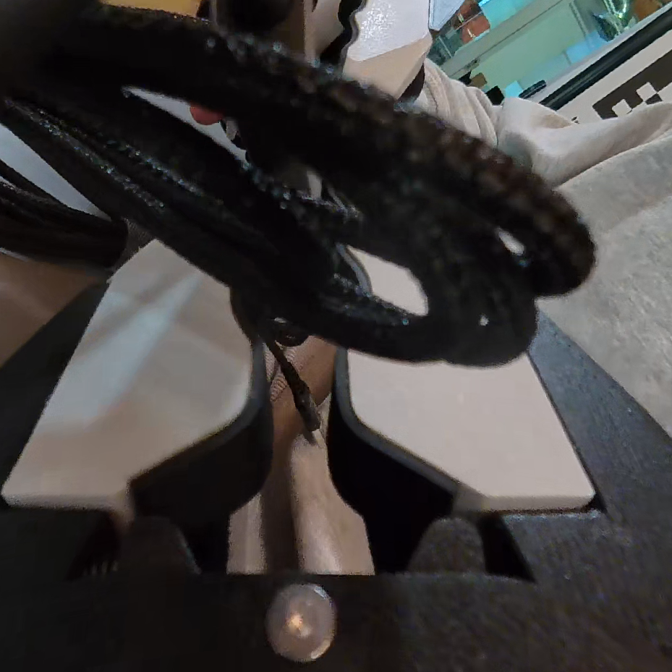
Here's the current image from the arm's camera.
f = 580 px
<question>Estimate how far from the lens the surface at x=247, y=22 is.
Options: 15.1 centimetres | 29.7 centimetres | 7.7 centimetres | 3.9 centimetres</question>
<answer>7.7 centimetres</answer>
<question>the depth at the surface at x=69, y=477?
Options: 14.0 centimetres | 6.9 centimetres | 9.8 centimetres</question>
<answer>6.9 centimetres</answer>
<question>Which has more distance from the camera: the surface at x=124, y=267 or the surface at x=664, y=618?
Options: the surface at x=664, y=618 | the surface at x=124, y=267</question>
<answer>the surface at x=124, y=267</answer>
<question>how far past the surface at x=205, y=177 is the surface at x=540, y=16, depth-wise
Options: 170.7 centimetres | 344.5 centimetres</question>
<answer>344.5 centimetres</answer>
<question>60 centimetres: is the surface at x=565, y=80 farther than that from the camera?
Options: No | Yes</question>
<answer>Yes</answer>
